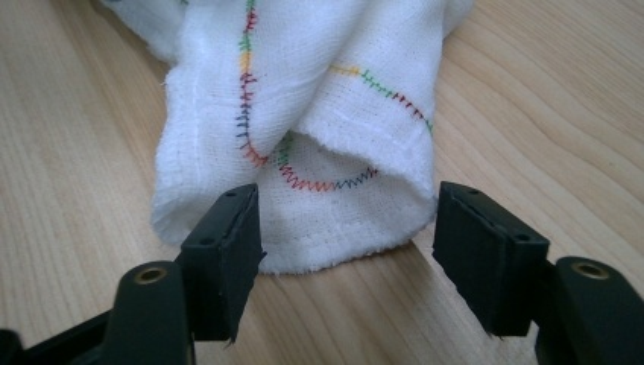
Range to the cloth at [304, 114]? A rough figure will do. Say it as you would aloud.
nine centimetres
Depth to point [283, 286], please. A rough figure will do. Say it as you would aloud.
eleven centimetres
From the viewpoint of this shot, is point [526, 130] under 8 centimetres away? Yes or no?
no
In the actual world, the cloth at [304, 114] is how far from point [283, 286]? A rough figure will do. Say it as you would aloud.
six centimetres
